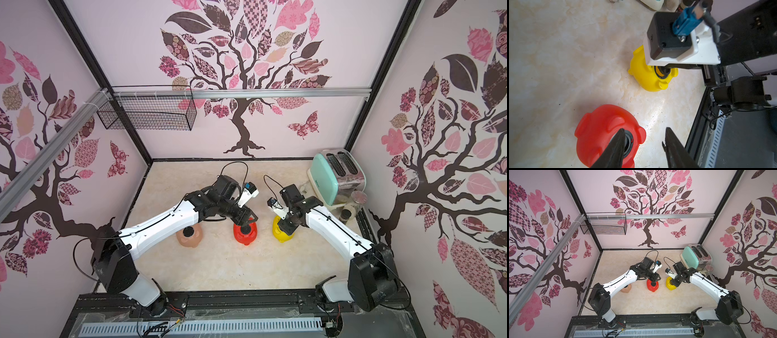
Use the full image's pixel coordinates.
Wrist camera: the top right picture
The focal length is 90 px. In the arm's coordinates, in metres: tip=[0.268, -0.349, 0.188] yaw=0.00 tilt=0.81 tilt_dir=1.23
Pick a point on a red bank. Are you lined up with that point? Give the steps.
Red bank: pixel (598, 130)
Where the gripper would land, going straight down: (629, 123)
Error right in the image ≈ -0.048 m
Error up in the image ≈ -0.008 m
Image right, in the arm's axes = (cos(yaw), sin(yaw)) = (cos(0.00), sin(0.00)) = (1.000, 0.000)
Image up, in the arm's axes = (-sin(yaw), cos(yaw)) = (0.000, 1.000)
Move = error right · image right + error up · image up = -0.048 · (1.000, 0.000) + (-0.008) · (0.000, 1.000) = (-0.048, -0.008) m
Target = tip + move = (0.268, -0.349) + (-0.048, -0.008) = (0.220, -0.357) m
Length of the move = √((-0.048)² + (-0.008)²) = 0.049 m
Lined up (within 0.02 m)? 0.049 ≥ 0.02, so no
